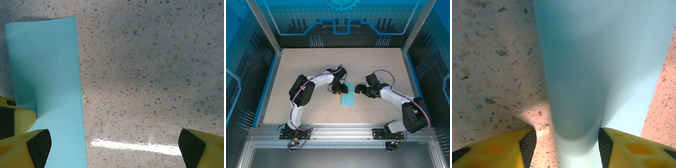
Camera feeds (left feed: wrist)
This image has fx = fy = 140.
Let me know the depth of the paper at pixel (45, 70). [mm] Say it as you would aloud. one hundred seventy-three millimetres
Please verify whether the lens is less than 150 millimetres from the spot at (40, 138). yes
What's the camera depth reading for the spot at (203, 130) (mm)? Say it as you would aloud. one hundred thirteen millimetres
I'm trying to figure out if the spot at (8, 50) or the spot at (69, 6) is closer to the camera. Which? the spot at (69, 6)
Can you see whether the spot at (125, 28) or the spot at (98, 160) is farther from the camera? the spot at (98, 160)
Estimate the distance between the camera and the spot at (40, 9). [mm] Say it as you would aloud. one hundred sixty-six millimetres
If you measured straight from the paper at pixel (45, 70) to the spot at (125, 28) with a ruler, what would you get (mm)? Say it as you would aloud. one hundred twelve millimetres
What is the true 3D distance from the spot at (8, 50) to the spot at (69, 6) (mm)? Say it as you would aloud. one hundred twenty millimetres
